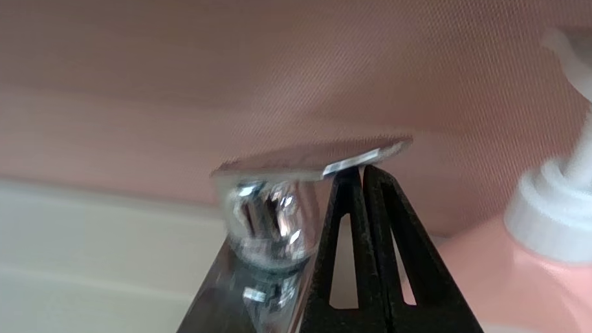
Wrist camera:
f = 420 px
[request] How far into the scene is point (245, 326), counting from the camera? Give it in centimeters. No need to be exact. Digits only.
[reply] 17
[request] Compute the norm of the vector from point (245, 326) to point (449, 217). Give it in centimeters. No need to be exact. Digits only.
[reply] 14
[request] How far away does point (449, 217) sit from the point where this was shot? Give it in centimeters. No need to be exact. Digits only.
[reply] 24
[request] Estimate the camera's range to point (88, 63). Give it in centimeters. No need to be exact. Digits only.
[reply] 24
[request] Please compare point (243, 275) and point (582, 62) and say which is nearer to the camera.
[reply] point (582, 62)
